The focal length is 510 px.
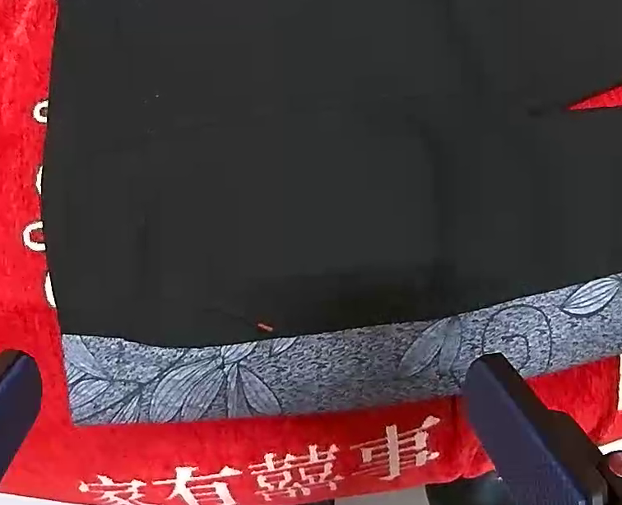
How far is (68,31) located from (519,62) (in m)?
0.23

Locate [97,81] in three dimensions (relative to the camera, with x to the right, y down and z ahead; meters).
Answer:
(-0.101, -0.081, 0.217)

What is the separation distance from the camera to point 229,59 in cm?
21.8

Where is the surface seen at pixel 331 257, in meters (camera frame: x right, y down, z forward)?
(0.008, 0.002, 0.207)

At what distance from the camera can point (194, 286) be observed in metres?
0.20

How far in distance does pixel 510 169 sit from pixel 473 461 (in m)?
0.14

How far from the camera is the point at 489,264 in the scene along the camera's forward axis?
0.21 meters

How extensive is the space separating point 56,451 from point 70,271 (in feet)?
0.32

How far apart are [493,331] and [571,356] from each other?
41mm

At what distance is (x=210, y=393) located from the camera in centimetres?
20.4

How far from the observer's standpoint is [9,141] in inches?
8.62

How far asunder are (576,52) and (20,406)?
272 mm

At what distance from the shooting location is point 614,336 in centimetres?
20.0

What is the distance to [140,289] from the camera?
205 millimetres

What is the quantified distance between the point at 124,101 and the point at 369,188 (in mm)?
118

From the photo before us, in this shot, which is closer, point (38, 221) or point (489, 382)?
point (489, 382)

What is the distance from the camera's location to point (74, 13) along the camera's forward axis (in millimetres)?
220

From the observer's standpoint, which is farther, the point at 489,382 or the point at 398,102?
the point at 398,102

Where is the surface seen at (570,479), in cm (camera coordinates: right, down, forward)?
(4.5, 3.9, 7.2)

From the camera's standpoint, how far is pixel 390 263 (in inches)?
8.14

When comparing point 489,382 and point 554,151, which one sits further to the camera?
point 554,151
